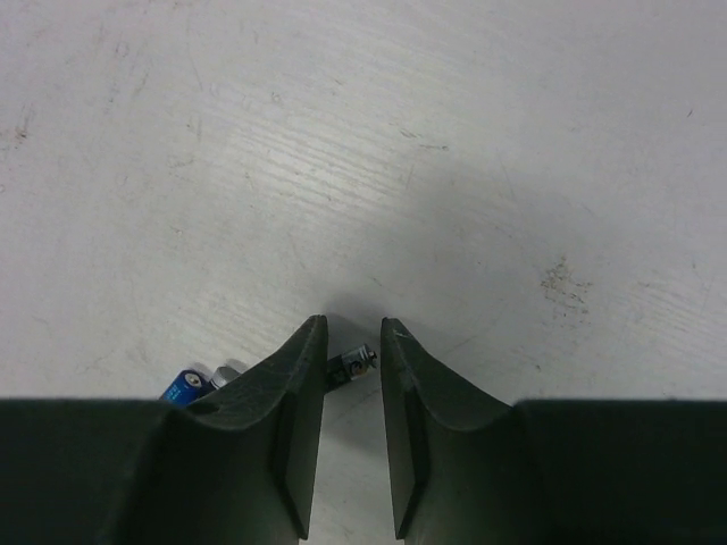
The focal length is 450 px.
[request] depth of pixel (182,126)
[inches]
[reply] Approx. 5.9 in.
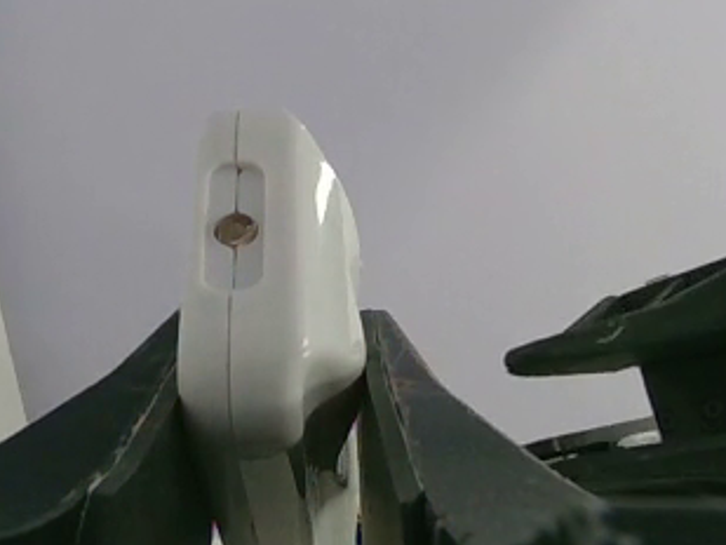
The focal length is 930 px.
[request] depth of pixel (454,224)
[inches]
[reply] Approx. 33.5 in.
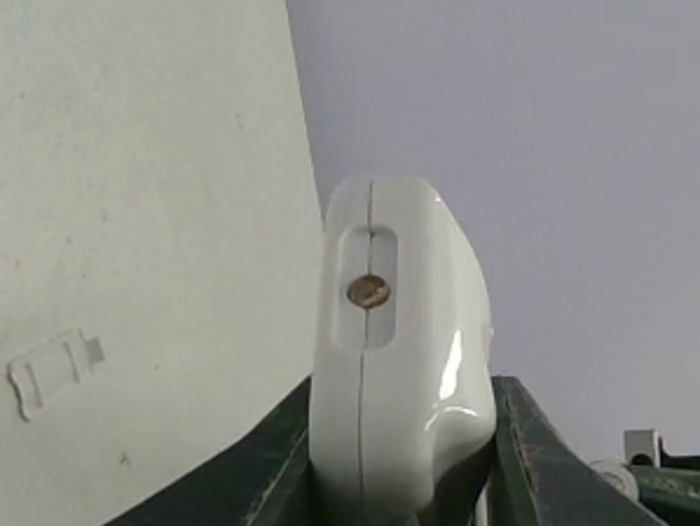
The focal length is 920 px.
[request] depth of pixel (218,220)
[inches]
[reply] Approx. 23.7 in.
